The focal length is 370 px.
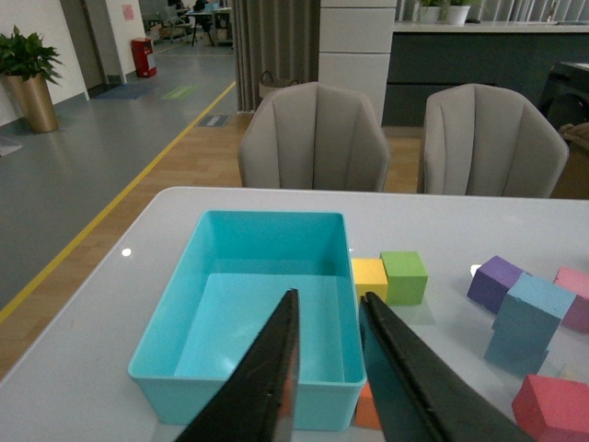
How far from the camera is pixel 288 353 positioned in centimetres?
7.4

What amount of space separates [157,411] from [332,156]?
2.513ft

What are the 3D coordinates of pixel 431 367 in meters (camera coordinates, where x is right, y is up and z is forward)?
(0.026, -0.027, 0.069)

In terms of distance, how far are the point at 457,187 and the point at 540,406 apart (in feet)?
2.446

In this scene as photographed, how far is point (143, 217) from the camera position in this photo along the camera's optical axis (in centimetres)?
82.9

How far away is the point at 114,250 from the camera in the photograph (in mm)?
711

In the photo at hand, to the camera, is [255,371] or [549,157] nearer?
[255,371]

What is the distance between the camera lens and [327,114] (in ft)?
3.222

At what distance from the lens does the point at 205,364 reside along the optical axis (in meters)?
0.485

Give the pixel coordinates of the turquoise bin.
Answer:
(185, 318)

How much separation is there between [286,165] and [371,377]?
94.7 centimetres

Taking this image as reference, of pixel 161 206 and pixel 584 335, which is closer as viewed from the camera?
pixel 584 335

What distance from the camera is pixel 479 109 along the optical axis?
0.982 metres

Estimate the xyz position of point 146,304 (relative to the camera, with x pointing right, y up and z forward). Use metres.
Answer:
(-0.236, -0.125, 0.585)

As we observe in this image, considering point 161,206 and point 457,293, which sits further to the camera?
point 161,206

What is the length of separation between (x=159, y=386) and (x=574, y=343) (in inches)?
21.62

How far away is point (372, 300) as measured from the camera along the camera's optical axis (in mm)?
92

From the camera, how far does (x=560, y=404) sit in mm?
369
